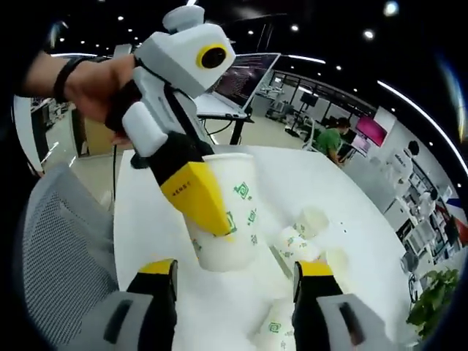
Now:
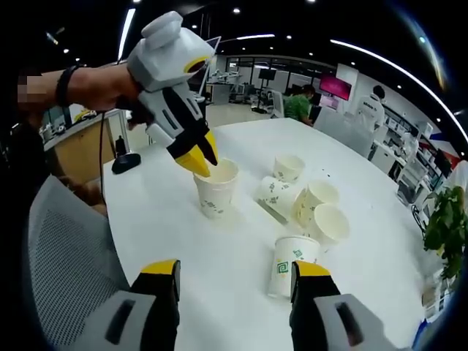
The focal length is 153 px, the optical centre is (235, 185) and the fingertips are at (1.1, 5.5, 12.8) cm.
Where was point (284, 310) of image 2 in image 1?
out of view
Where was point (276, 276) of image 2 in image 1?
[266, 334]
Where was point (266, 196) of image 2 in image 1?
[281, 247]
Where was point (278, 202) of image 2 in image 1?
[291, 257]
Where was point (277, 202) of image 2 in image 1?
[290, 258]
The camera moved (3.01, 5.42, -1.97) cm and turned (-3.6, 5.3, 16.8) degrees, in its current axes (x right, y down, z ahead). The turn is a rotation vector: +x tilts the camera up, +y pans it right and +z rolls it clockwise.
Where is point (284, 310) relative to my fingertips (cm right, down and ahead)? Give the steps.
Same point in image 1: out of view, so can't triangulate
Depth by eye ≈ 16.1 cm
Right of the camera ≈ 7.3 cm
Down from the camera ≈ 18.4 cm
From the fingertips = (right, down, depth) - fingertips = (7.3, 18.4, 16.1) - (1.1, 5.5, 12.8) = (6.2, 12.9, 3.3) cm
Between the fingers? no
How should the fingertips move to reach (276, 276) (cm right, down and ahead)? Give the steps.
Same point in image 1: (266, 334)
Lens distortion: too large to triangulate
Depth by eye ≈ 16.6 cm
Right of the camera ≈ 5.3 cm
Down from the camera ≈ 11.7 cm
From the fingertips = (right, down, depth) - fingertips = (5.3, 11.7, 16.6) - (1.1, 5.5, 12.8) = (4.2, 6.2, 3.8) cm
Between the fingers? no
